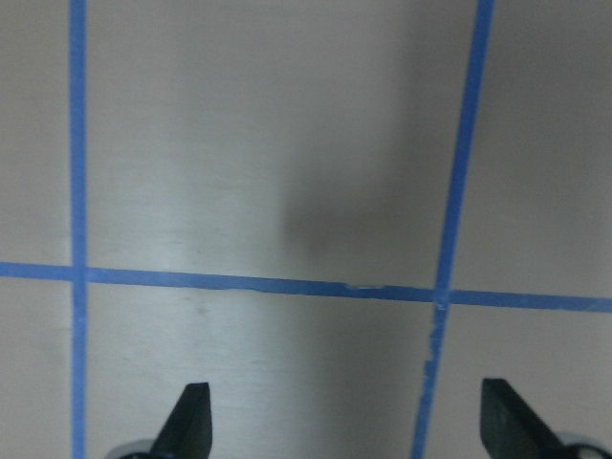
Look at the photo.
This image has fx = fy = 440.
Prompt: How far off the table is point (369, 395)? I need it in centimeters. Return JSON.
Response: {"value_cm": 0.0}

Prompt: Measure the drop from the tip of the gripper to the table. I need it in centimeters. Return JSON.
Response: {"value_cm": 13.6}

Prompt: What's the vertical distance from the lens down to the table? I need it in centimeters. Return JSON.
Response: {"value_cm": 28.3}

